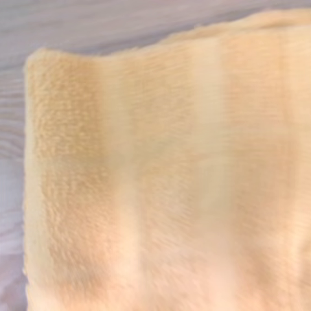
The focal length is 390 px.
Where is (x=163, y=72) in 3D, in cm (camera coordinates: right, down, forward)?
(0.4, -4.4, 20.5)

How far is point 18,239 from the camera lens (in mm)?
207

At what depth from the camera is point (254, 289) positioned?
183 mm

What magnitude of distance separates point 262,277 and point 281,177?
4.9 cm

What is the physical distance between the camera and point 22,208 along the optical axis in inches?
8.26

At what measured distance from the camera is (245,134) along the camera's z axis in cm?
19.4

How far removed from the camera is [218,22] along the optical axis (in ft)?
0.710

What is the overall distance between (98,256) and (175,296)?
4.1cm

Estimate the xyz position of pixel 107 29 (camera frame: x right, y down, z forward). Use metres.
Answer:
(-0.027, -0.071, 0.222)

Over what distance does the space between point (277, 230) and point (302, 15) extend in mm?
114

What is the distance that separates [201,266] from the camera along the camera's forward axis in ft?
0.600

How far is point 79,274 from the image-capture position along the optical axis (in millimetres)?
186

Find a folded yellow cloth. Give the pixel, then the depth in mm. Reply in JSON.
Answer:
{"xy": [184, 175], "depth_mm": 193}

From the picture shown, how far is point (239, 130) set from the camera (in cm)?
19.5

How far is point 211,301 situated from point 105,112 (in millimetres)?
107
